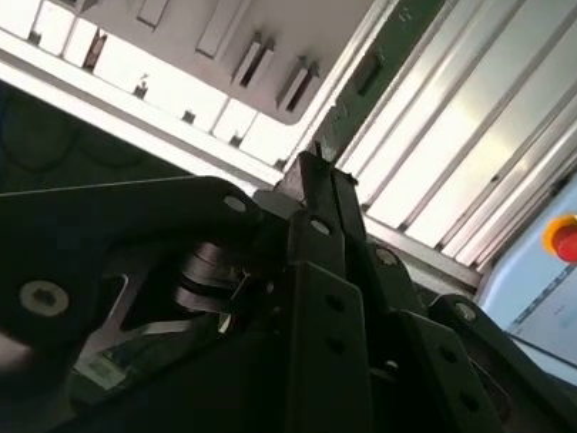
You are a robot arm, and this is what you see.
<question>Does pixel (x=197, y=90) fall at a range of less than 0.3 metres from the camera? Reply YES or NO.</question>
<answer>NO</answer>
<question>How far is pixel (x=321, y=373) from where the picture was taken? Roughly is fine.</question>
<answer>0.08 metres</answer>
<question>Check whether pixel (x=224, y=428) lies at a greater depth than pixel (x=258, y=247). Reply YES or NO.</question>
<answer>NO</answer>
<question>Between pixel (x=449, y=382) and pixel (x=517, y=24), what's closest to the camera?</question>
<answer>pixel (x=449, y=382)</answer>
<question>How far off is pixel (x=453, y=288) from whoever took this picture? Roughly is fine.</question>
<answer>0.51 metres</answer>
